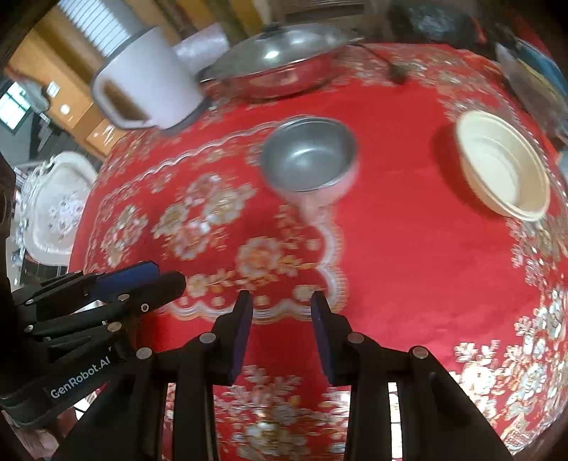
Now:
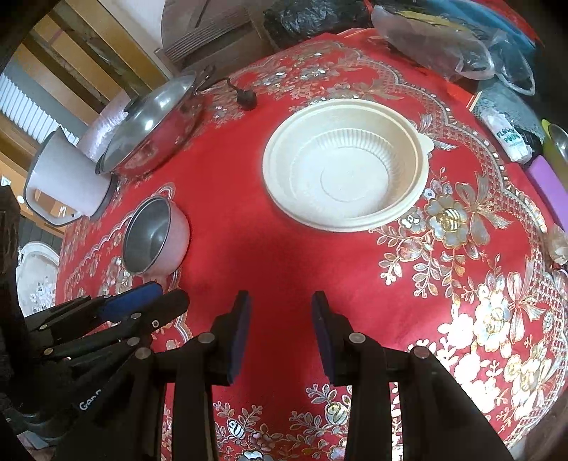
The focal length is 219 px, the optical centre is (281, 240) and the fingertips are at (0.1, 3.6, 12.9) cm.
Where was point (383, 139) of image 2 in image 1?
[516, 161]
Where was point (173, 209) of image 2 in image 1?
[351, 139]
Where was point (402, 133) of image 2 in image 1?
[533, 164]
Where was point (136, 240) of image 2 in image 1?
[284, 153]
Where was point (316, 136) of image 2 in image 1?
[476, 136]
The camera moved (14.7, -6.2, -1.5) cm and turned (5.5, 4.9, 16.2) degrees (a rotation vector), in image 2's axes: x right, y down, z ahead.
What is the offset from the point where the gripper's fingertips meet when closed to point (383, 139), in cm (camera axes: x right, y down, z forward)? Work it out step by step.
In image 1: (516, 161)
Lens distortion: too large to triangulate
Depth ≈ 18.9 cm
Right of the camera ≈ 10.4 cm
Down from the camera ≈ -10.4 cm
Offset = (right, down, depth) - fingertips = (10.4, -10.4, 18.9) - (0.1, 3.6, 12.9) = (10.3, -14.0, 6.0) cm
If I closed now, would that point be between the fingertips? no
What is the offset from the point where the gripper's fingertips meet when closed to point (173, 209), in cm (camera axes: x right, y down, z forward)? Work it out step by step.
In image 1: (351, 139)
Lens distortion: too large to triangulate
Depth ≈ 22.6 cm
Right of the camera ≈ -12.3 cm
Down from the camera ≈ -3.6 cm
Offset = (right, down, depth) - fingertips = (-12.3, -3.6, 22.6) - (0.1, 3.6, 12.9) = (-12.4, -7.2, 9.7) cm
If I closed now, would that point be between the fingertips? no
